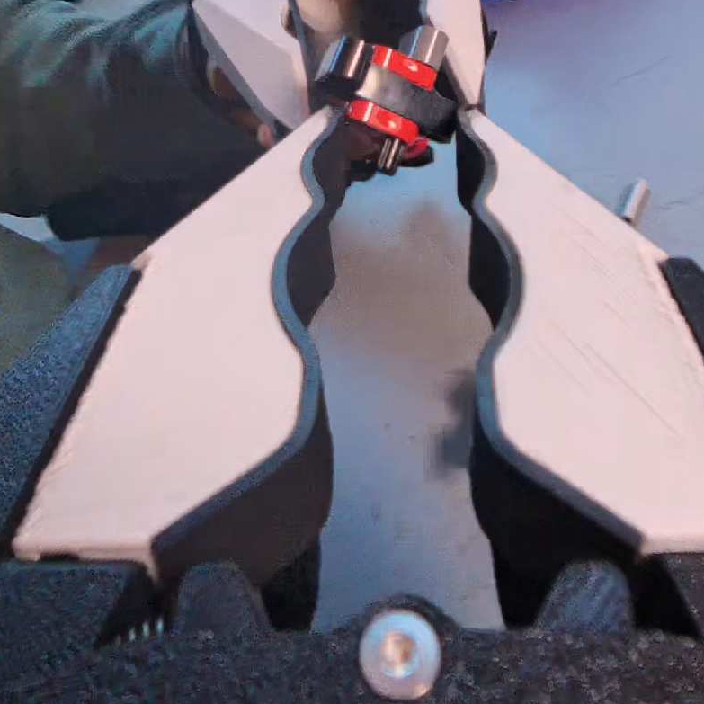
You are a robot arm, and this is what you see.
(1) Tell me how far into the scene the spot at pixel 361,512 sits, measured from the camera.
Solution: 22.9 cm
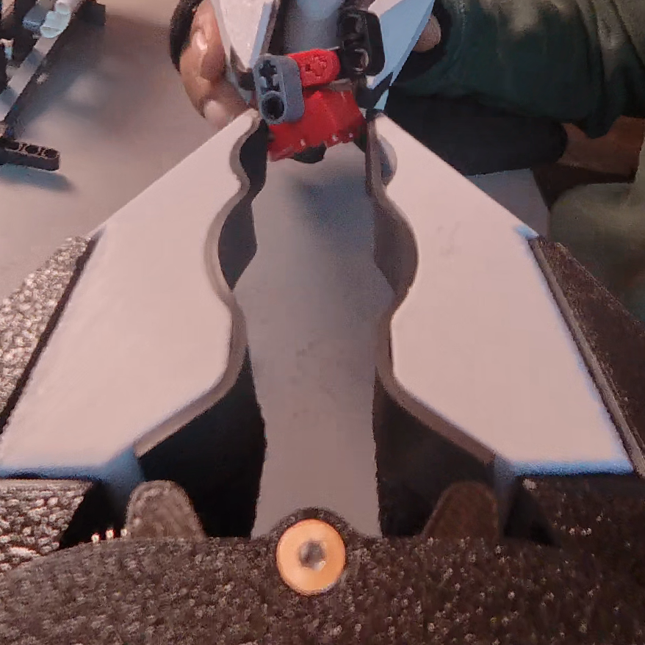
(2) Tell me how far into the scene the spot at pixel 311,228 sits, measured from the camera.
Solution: 29.3 cm
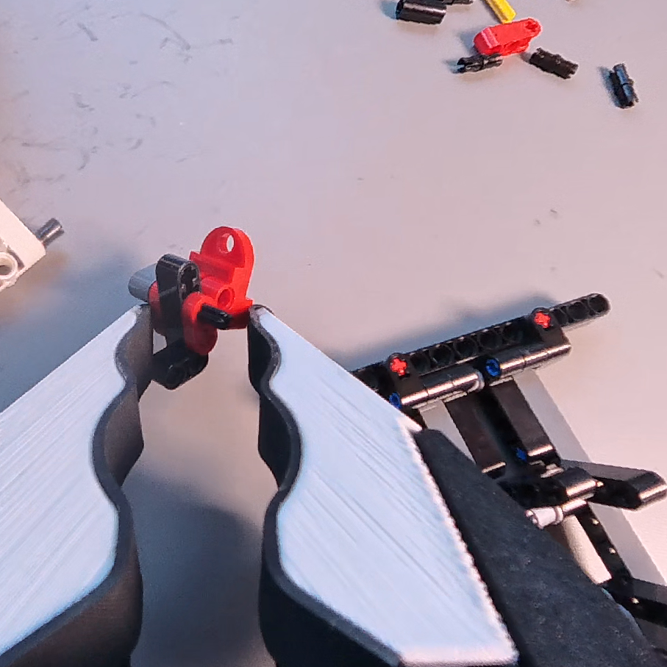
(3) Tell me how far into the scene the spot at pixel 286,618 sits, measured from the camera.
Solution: 7.1 cm
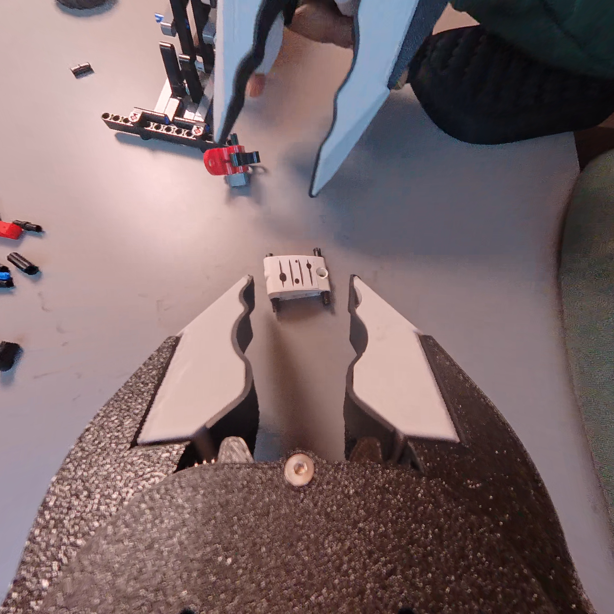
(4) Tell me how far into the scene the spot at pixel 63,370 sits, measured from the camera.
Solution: 14.6 cm
